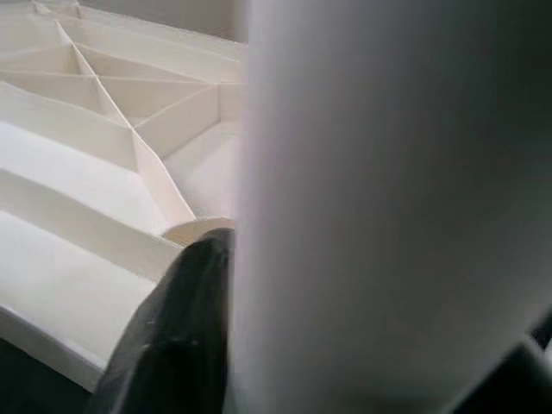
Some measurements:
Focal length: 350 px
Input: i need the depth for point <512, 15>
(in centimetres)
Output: Estimated at 4.1 centimetres.
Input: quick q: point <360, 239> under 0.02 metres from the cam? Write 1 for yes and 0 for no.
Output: 0
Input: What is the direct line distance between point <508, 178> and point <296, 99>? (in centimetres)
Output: About 3.3 centimetres, straight-line.
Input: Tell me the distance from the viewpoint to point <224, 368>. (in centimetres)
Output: Point <224, 368> sits about 6.1 centimetres away.
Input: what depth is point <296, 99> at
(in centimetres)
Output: It's 5.6 centimetres away.
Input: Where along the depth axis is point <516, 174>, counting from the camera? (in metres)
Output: 0.046 metres, roughly.
